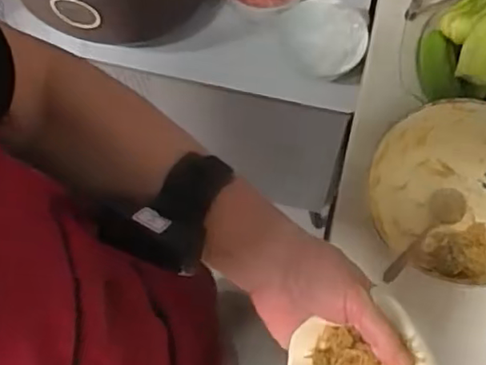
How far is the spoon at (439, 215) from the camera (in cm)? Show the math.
Edges: (449, 188), (389, 283)
Actual size across the view ≈ 12.0 cm
Size in the image = √((449 - 389)² + (283 - 188)²) = 112 px
Focal length ≈ 610 px
Distance = focal length · actual size / size in the image = 610 · 12.0 / 112 = 65.4 cm
